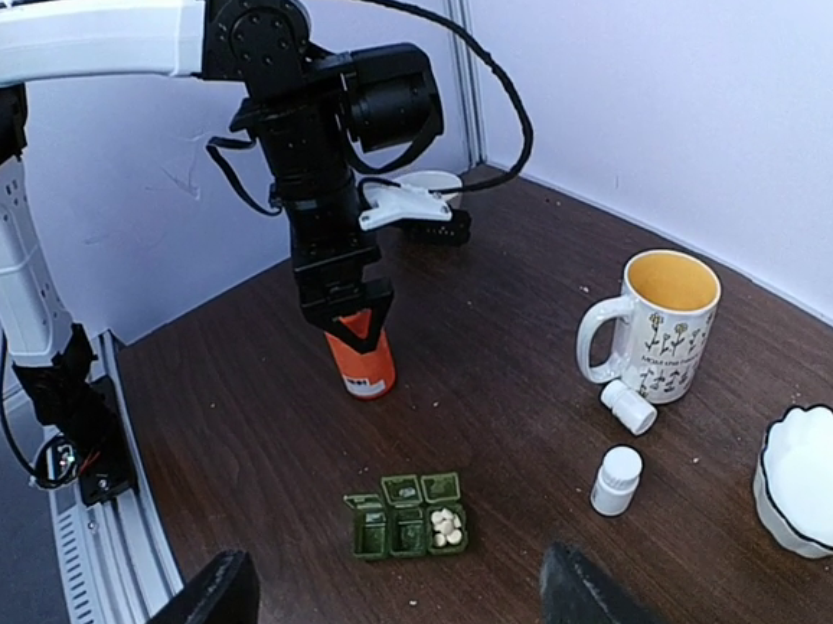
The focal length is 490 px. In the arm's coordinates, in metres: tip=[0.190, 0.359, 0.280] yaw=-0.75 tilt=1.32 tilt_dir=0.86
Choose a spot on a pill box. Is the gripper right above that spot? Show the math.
Pill box: at (408, 515)
Spot straight below the gripper: below the picture
Offset right in the picture ≈ -0.034 m
Offset up in the picture ≈ 0.152 m
Picture right, in the arm's axes = (cos(yaw), sin(yaw)) = (cos(-0.75), sin(-0.75)) = (0.732, -0.682)
Picture up, in the arm's axes = (-sin(yaw), cos(yaw)) = (0.682, 0.732)
Move = offset right × picture right + offset up × picture up = -0.034 × (0.732, -0.682) + 0.152 × (0.682, 0.732) = (0.079, 0.134) m
New position = tip + move = (0.190, 0.359) + (0.079, 0.134) = (0.269, 0.493) m
Distance to move = √(0.079² + 0.134²) = 0.156 m
Lined up (within 0.02 m)? 0.156 ≥ 0.02, so no
